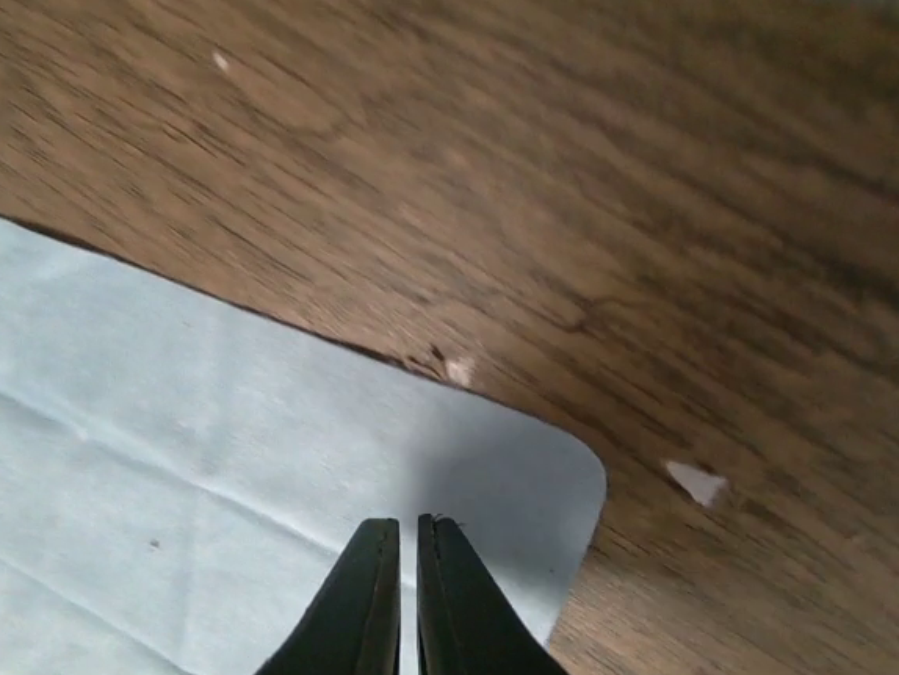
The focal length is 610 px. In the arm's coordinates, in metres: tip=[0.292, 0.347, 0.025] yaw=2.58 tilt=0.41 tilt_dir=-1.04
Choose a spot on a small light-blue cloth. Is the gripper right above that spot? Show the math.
Small light-blue cloth: pixel (182, 456)
Going straight down, the gripper lands at: (425, 522)
Gap right in the picture ≈ -0.051 m
Gap up in the picture ≈ 0.004 m
Picture right, in the arm's axes = (cos(yaw), sin(yaw)) = (cos(2.58), sin(2.58)) = (-0.846, 0.533)
Picture up, in the arm's axes = (-sin(yaw), cos(yaw)) = (-0.533, -0.846)
Move = gap right · picture right + gap up · picture up = -0.051 · (-0.846, 0.533) + 0.004 · (-0.533, -0.846) = (0.041, -0.031) m
Target = tip + move = (0.292, 0.347) + (0.041, -0.031) = (0.333, 0.316) m
Distance to move = √(0.041² + (-0.031)²) = 0.051 m
Lined up (within 0.02 m)? 0.051 ≥ 0.02, so no
